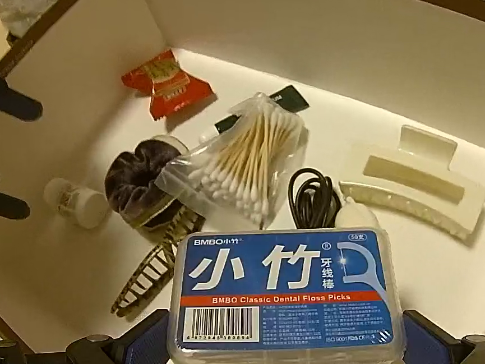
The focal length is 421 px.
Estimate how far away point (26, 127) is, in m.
0.256
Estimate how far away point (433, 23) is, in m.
0.201
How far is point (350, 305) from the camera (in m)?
0.128
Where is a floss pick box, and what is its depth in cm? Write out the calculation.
Location: (285, 294)
Endpoints: (170, 311), (397, 299)
Span in the image = sqrt((397 - 170)**2 + (311 - 299)**2) = 227 px
Physical span ~ 7.3 cm
Distance = focal length * physical span / span in the image = 421 * 7.3 / 227 = 13.5 cm
